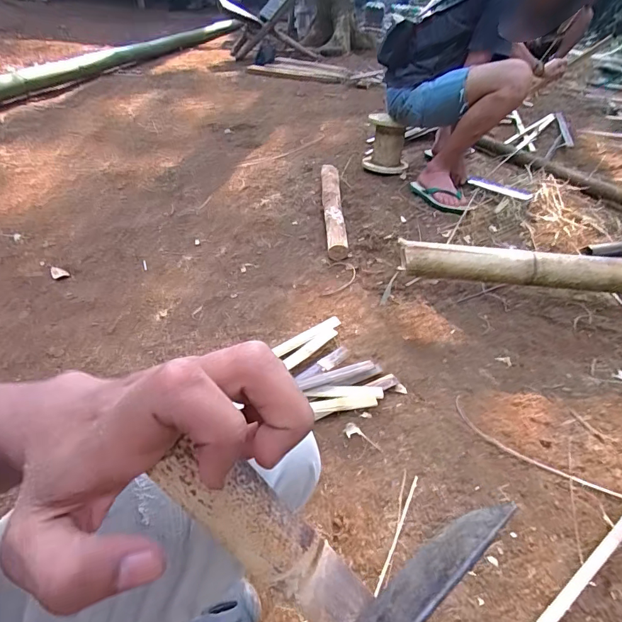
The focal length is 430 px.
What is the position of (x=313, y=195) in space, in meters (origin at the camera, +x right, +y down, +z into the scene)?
(0.008, -0.437, 1.640)

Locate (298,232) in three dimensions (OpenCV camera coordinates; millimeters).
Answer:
(-41, -264, 1457)

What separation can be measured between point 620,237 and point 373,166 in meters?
0.937

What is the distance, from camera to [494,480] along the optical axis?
0.755 m

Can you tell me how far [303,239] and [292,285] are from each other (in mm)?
274

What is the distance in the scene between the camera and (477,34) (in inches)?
56.24

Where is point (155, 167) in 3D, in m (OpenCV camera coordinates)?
(-0.660, -0.609, 1.842)

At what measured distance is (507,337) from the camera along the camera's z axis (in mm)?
1062

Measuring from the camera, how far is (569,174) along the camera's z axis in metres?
1.714

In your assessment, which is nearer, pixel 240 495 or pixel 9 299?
pixel 240 495

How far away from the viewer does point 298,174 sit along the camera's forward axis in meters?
1.811

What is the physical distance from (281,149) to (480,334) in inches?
55.56

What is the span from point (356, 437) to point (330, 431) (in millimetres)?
50

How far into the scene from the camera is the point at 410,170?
1.809 metres

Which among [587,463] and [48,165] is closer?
[587,463]

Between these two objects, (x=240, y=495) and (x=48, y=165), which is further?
(x=48, y=165)

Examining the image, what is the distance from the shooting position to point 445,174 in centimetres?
162.5

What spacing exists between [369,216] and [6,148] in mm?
1586

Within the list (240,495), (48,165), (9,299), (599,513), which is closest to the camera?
(240,495)

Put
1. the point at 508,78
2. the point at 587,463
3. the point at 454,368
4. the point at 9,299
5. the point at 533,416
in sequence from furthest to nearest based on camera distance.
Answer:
the point at 508,78 > the point at 9,299 > the point at 454,368 > the point at 533,416 > the point at 587,463

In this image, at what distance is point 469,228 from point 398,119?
522 millimetres

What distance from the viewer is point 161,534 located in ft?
0.995

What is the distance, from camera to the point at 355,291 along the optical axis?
1.201 metres
